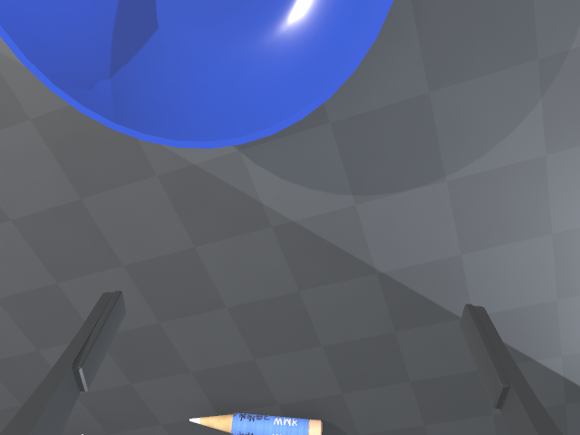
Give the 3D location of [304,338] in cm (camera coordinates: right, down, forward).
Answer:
(0.9, 7.6, 29.2)

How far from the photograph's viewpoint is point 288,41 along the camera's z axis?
7.50 inches

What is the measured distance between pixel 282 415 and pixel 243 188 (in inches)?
7.15

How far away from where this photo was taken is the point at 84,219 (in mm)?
257

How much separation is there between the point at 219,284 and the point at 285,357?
70 millimetres

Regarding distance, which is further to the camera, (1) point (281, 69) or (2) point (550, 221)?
(2) point (550, 221)

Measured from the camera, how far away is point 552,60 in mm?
199

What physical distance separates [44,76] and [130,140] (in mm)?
58

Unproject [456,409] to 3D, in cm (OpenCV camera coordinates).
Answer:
(11.3, 13.0, 31.7)

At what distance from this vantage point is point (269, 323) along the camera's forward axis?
0.29 m

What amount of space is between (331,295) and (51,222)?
16.4 centimetres

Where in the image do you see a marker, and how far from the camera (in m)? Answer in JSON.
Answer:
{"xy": [261, 424], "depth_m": 0.322}

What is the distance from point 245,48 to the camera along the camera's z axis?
198mm

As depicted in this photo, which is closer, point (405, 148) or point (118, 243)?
point (405, 148)

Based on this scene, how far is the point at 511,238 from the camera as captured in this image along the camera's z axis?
24.6 centimetres

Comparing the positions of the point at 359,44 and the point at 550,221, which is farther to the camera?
the point at 550,221

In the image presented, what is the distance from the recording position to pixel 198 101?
197 millimetres

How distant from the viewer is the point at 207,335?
296mm
